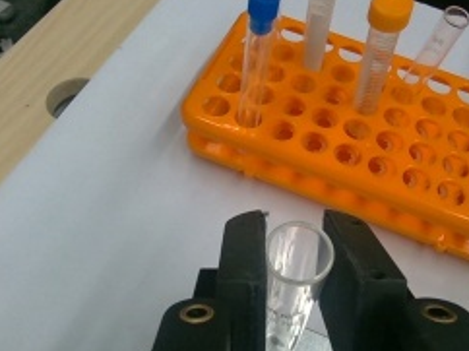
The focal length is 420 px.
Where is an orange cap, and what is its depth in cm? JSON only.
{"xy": [392, 22], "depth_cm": 21.0}
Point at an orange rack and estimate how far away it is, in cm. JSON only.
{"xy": [437, 165], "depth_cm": 26.6}
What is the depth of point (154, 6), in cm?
38.2
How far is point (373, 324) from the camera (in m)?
0.079
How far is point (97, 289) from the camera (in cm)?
25.8
